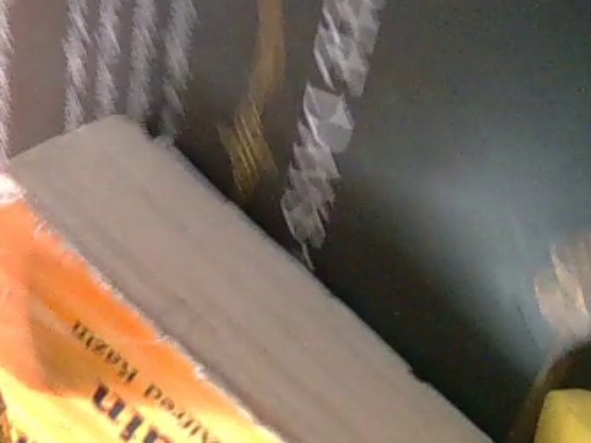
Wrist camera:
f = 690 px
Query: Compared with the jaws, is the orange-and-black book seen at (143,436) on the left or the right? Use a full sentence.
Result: Aligning the TCP with the orange-and-black book seen at (143,436) requires a shift to the left.
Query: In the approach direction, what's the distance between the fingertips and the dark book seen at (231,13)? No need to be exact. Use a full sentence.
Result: The dark book seen at (231,13) lies ahead of the gripper tips, along the gripper axis, by 1 inch.
